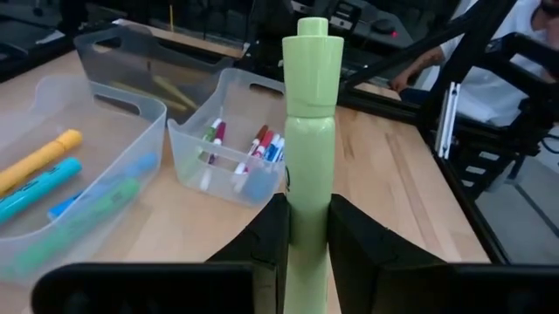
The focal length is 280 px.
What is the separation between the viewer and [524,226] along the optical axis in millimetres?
1705

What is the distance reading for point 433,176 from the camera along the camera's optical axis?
19.16 inches

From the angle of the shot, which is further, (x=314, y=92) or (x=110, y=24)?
(x=110, y=24)

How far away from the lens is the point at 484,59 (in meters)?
0.719

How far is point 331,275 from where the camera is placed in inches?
11.47

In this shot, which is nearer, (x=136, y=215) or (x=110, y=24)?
(x=136, y=215)

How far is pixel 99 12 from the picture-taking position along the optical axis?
2.369 meters

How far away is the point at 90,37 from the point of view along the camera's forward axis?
40.9 centimetres

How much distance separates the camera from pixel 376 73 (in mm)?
559

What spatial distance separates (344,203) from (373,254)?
34 mm

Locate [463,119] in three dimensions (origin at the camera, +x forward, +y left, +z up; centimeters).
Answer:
(66.9, -43.3, 9.7)

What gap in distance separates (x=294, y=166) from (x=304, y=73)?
2.9 centimetres

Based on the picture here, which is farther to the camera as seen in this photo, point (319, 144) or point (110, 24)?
point (110, 24)

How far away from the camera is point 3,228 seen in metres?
0.250

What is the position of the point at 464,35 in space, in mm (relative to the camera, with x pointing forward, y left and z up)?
(510, -332, 227)

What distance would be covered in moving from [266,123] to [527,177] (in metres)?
2.557

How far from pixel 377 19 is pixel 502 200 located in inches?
63.36
